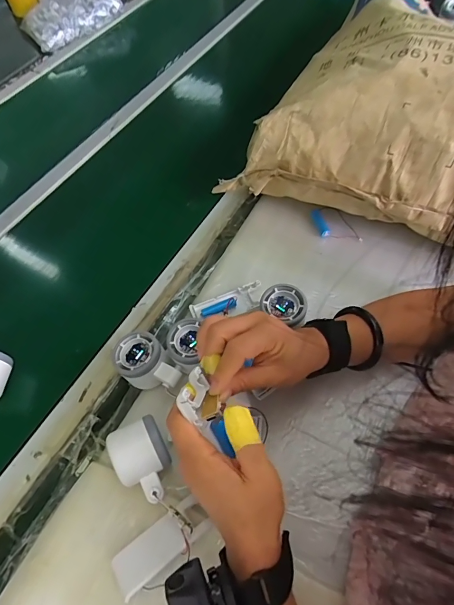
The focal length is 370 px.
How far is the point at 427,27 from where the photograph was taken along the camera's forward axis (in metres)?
0.486

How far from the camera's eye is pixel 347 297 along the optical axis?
0.511m

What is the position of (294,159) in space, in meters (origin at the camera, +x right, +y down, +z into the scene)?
(0.088, -0.186, 0.484)

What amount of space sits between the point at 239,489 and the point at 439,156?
0.414m

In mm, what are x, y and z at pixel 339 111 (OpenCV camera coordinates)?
(137, -233, 451)

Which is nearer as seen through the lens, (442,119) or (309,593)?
(309,593)

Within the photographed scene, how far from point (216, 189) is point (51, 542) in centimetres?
47.0

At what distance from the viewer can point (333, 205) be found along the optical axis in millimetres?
528

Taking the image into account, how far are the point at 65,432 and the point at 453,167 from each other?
1.816 feet

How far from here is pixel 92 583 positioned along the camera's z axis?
35.9 centimetres

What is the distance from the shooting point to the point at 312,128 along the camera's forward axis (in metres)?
0.463

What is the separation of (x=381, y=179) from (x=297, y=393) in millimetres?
284

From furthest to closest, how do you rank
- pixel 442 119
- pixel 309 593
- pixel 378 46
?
pixel 378 46, pixel 442 119, pixel 309 593

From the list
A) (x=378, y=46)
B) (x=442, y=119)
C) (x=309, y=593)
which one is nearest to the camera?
(x=309, y=593)

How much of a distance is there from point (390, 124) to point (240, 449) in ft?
1.322

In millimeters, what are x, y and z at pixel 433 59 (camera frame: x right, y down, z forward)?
(253, -297, 452)

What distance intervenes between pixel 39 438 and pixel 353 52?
0.645 meters

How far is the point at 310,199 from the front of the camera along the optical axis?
0.533 m

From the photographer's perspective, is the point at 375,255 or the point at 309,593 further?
the point at 375,255

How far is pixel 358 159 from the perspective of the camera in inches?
17.90

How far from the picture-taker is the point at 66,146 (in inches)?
40.33

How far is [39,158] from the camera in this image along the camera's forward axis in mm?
966

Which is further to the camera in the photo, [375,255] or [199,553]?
[375,255]
